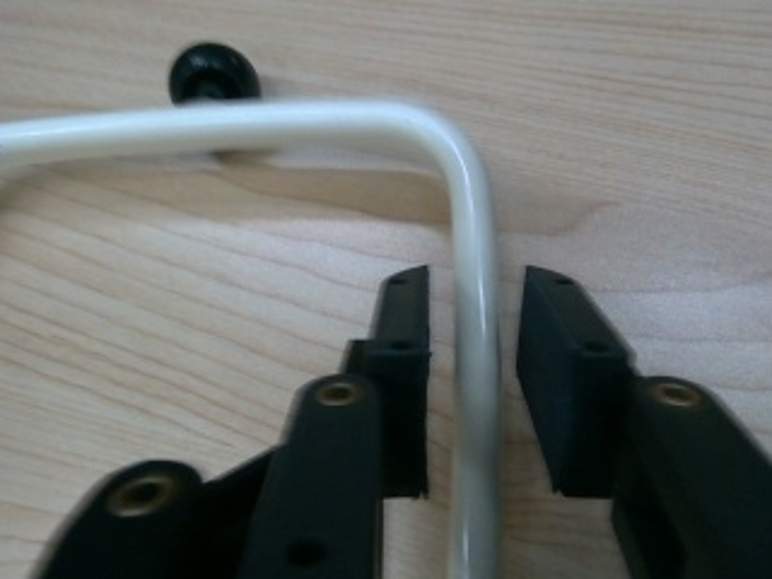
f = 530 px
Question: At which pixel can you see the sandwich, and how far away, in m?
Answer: No sandwich in view, so I can't say.

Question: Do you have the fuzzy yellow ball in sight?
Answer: nope

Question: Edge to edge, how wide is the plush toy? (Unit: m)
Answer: The camera can't see the plush toy from here.

